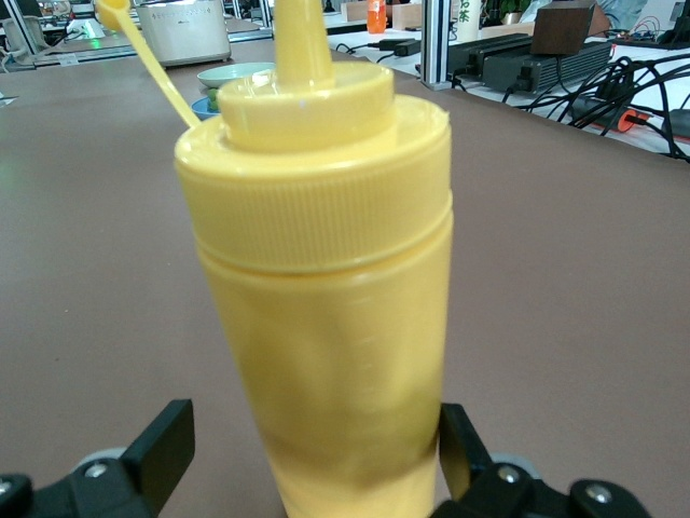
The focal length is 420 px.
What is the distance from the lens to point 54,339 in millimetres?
286

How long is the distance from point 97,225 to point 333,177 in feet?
1.43

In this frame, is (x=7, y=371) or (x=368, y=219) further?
(x=7, y=371)

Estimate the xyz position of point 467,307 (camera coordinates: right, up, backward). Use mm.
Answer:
(80, -31, -279)

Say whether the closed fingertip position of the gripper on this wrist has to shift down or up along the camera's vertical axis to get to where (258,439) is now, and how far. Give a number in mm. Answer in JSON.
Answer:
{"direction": "down", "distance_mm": 31}

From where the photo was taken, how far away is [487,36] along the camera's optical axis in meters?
1.33

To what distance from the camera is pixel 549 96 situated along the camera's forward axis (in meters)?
0.66

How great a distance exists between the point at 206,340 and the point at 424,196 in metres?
0.23

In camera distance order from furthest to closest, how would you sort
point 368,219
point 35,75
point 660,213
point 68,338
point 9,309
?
1. point 35,75
2. point 660,213
3. point 9,309
4. point 68,338
5. point 368,219

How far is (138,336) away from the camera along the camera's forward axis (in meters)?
0.28

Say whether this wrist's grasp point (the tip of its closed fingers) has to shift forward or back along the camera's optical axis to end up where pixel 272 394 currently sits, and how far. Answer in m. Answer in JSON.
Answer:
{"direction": "back", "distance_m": 0.054}

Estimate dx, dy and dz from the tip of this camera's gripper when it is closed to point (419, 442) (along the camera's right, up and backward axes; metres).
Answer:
(0.033, 0.003, 0.035)

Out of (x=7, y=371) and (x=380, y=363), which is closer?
(x=380, y=363)

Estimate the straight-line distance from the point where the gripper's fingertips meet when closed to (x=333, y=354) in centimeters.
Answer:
7.7

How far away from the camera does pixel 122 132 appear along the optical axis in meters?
0.73

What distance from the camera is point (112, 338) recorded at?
0.28 m

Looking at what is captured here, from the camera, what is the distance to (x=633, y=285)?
284mm

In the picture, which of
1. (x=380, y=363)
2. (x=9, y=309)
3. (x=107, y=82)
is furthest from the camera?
(x=107, y=82)

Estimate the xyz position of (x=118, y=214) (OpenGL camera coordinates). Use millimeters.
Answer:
(-248, 50, -448)

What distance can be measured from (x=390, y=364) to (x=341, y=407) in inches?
0.70

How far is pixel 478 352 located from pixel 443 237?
169 mm

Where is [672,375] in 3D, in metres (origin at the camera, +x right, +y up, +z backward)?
(0.173, -0.061, -0.220)

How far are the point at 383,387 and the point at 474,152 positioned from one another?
46.5 centimetres

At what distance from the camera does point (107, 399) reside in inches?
9.40

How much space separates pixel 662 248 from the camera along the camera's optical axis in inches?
12.44

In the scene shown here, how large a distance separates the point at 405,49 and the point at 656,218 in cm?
105.9

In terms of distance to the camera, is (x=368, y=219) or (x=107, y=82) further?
(x=107, y=82)
